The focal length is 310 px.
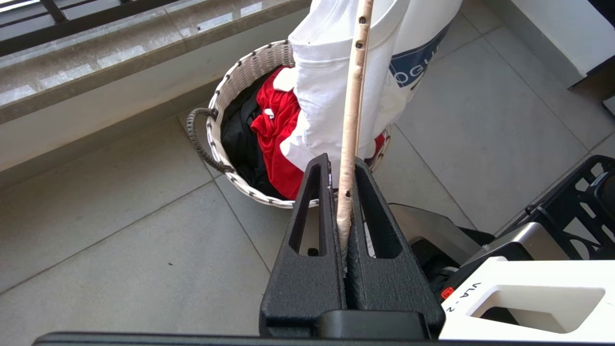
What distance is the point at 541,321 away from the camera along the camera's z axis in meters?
0.35

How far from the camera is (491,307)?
391 millimetres

